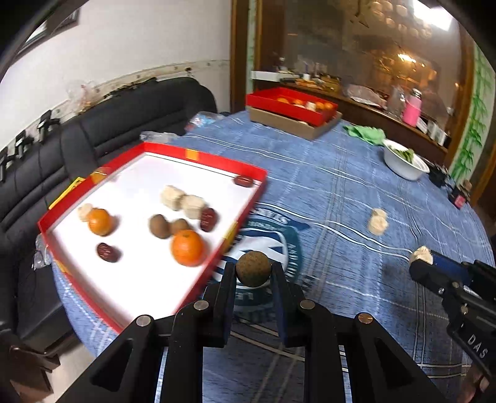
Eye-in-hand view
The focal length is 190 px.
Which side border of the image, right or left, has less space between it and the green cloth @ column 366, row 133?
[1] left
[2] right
2
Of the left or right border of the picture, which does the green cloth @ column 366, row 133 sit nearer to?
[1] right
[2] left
1
